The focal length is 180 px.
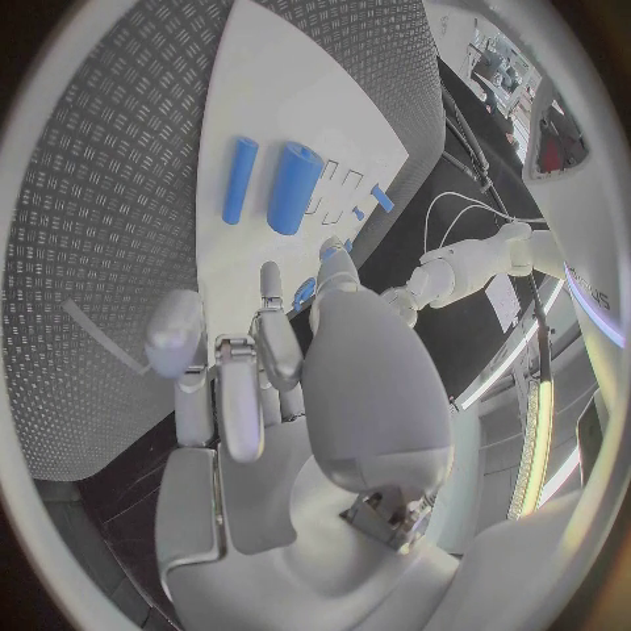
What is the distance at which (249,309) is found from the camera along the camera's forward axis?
274 millimetres

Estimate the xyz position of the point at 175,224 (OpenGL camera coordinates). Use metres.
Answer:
(-0.097, 0.053, -0.101)

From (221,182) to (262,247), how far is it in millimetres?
91

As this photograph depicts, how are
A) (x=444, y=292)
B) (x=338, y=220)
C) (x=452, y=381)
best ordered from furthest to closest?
(x=452, y=381) → (x=444, y=292) → (x=338, y=220)

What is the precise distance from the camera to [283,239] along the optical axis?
0.213 meters

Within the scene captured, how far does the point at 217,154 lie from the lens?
8.7 cm

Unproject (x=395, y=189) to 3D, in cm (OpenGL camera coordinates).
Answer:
(21.8, 25.5, -38.1)

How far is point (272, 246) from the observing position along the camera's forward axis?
20.7cm

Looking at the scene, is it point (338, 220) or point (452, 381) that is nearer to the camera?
point (338, 220)

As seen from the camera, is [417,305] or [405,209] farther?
[405,209]

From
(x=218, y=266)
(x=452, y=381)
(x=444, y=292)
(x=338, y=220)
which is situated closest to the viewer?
(x=218, y=266)

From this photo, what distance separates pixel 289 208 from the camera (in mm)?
134

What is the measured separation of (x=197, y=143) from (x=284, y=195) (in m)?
0.070

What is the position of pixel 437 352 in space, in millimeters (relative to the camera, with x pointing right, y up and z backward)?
(801, -190, -942)

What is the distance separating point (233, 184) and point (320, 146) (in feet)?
0.302

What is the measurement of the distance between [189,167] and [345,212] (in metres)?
0.233

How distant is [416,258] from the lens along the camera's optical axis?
2.406 ft

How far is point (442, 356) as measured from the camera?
93.0 cm

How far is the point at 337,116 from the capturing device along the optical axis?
121 millimetres

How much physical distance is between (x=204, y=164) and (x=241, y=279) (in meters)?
0.129

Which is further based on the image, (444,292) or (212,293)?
(444,292)

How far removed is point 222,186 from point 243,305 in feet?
0.541

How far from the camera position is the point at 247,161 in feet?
0.298
